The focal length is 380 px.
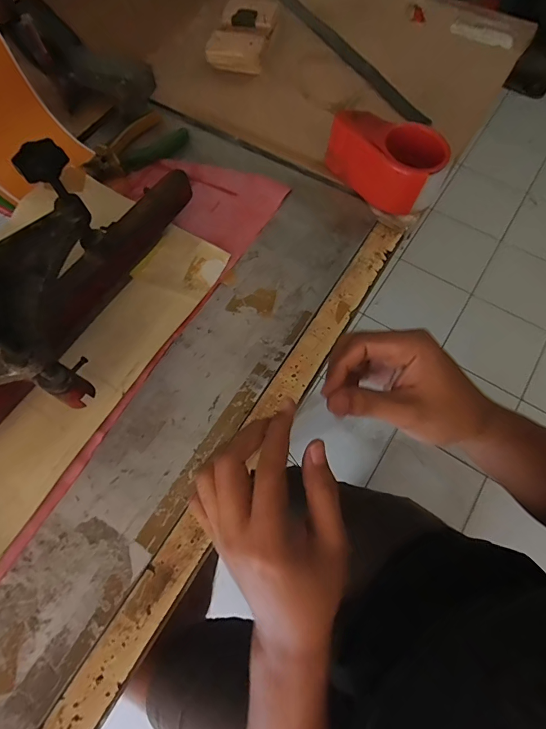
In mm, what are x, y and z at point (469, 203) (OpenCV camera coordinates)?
(799, -655, 1567)

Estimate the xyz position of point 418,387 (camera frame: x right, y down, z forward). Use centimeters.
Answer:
(10.8, 1.7, 28.4)

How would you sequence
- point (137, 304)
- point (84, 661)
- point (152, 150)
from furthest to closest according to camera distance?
point (152, 150), point (137, 304), point (84, 661)

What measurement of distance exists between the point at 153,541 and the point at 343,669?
0.26m

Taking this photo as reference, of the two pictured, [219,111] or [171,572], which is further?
[219,111]

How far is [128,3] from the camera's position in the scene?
64.6 centimetres

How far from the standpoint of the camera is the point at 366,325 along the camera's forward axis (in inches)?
56.30

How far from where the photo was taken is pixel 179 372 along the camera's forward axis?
0.39m

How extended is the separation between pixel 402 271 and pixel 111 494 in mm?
1434

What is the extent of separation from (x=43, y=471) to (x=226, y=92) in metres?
0.56

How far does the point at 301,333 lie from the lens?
0.41 metres

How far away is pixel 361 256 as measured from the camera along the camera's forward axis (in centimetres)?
44.9

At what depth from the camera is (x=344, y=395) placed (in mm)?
281

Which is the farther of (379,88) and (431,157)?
(379,88)

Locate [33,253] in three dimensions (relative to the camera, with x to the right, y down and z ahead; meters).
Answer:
(-0.186, -0.086, 0.299)

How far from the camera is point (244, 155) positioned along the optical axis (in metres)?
0.51

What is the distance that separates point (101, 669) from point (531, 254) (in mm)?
1878

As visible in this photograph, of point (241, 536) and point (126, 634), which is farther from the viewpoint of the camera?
point (126, 634)

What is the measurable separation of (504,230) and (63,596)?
6.098 ft

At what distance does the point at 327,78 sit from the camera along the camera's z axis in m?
0.57

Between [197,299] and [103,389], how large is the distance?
0.14 meters

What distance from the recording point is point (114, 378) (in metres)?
0.38

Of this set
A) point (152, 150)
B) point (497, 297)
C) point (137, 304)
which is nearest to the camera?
point (137, 304)
